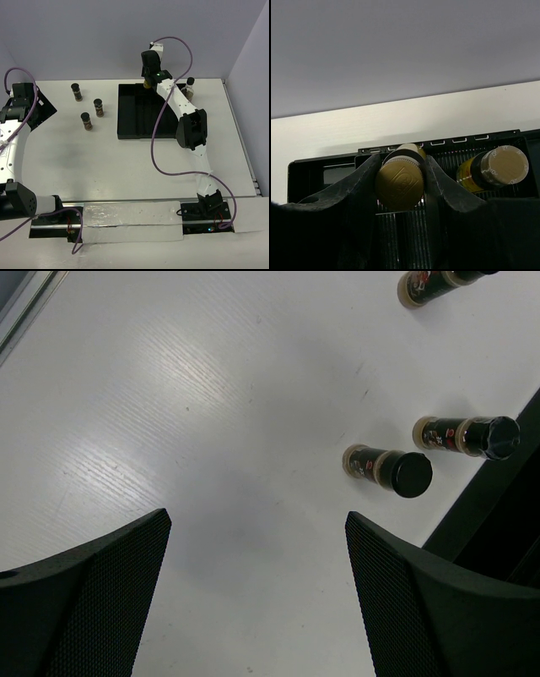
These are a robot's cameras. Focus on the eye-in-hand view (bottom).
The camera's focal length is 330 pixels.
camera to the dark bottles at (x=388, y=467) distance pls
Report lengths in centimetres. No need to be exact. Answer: 29
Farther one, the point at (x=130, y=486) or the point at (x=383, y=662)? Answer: point at (x=130, y=486)
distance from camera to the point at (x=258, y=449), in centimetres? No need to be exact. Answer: 35
